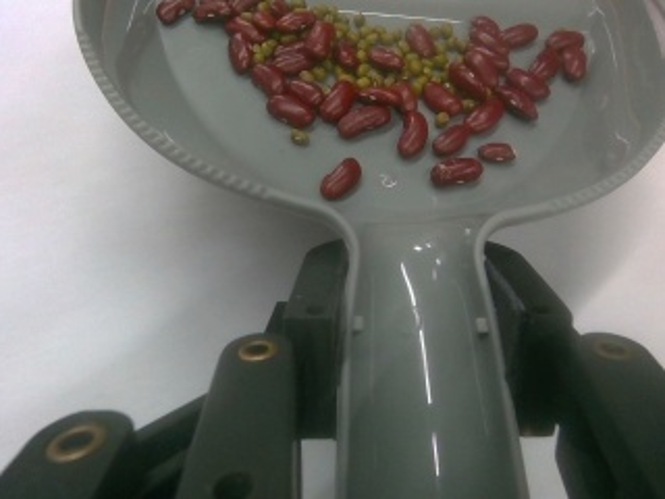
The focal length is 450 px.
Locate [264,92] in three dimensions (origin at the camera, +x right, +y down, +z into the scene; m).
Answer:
(-0.021, -0.049, 0.142)

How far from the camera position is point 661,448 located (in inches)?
1.90

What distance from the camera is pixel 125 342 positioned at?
0.137 meters

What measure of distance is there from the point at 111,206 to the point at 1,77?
0.091m

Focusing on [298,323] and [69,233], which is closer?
[298,323]

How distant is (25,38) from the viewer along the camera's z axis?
0.213 m

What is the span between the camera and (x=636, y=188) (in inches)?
7.00

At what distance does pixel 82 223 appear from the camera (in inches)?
6.22

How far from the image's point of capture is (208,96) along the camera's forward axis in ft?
0.460

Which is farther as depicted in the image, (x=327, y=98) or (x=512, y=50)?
(x=512, y=50)

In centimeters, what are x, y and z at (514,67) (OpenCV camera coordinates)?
(6.3, -6.3, 15.2)

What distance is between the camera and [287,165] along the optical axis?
0.125 m

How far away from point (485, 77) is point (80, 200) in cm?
14.4

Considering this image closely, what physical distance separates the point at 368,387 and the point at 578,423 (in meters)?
0.034

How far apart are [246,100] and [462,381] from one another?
105 millimetres

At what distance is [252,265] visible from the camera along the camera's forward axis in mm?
153

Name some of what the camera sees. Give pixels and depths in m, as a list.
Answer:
- beans [383, 80]: 0.149 m

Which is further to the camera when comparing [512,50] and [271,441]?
[512,50]
